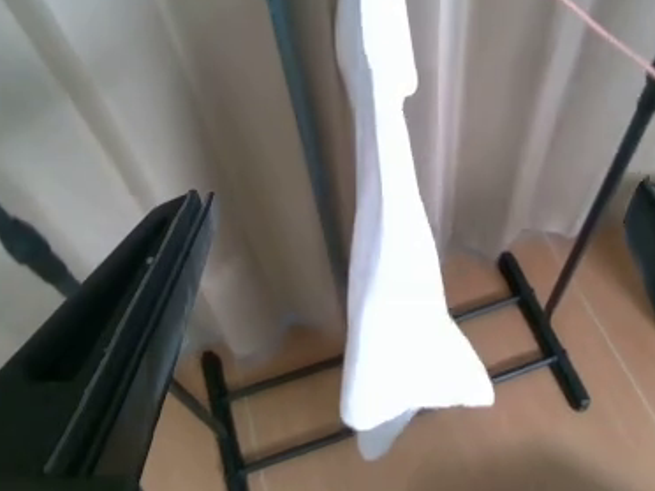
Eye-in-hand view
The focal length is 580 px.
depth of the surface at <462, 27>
about 77.0 centimeters

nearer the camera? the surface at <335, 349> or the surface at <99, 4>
the surface at <99, 4>

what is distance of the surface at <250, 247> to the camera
about 113.8 centimeters

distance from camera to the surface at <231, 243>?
about 107.8 centimeters

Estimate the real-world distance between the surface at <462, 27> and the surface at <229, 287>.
about 66.9 centimeters

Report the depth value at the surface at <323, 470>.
about 123.3 centimeters

